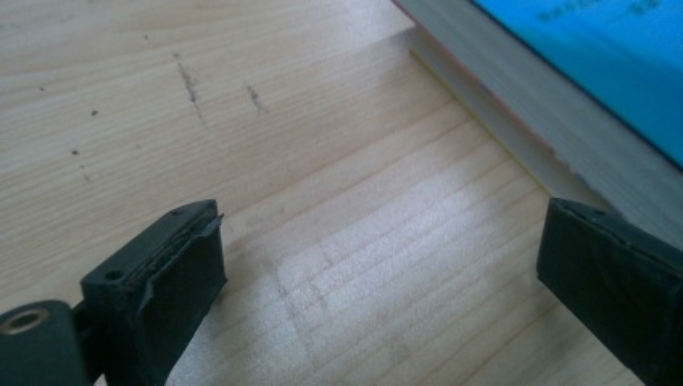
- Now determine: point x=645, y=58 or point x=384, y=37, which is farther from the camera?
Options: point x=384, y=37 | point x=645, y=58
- point x=384, y=37
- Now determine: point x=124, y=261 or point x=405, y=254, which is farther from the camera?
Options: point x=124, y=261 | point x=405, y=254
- point x=405, y=254
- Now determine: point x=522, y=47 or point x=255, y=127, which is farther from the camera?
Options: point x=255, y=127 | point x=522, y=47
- point x=255, y=127
